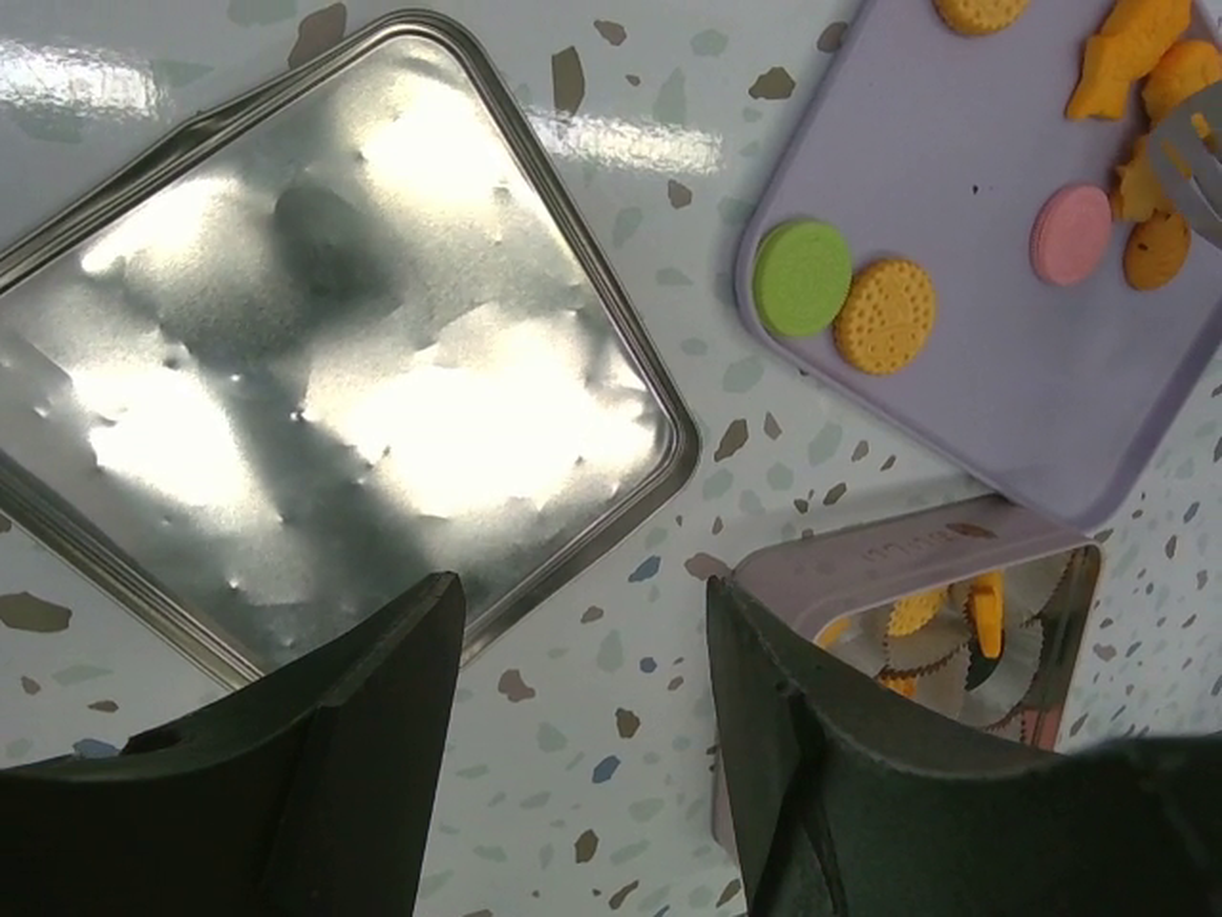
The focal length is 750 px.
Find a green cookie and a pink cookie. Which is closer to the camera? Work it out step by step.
Green cookie: at (802, 277), depth ≈ 28.4 cm
Pink cookie: at (1070, 234), depth ≈ 33.9 cm
Comparison: 28.4 < 33.9
Closer to the camera: green cookie
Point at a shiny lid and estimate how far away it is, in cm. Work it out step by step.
Pixel: (363, 363)
Edge pixels: (49, 545), (590, 241)
Span in the image = √((590 - 49)² + (545 - 241)²) = 621 px
True span ≈ 19.2 cm
Depth = focal length · true span / span in the image = 750 · 19.2 / 621 = 23.2 cm
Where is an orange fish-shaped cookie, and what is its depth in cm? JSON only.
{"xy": [1127, 58], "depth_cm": 30.7}
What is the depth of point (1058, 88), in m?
0.32
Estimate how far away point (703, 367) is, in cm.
29.4
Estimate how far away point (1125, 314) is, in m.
0.39
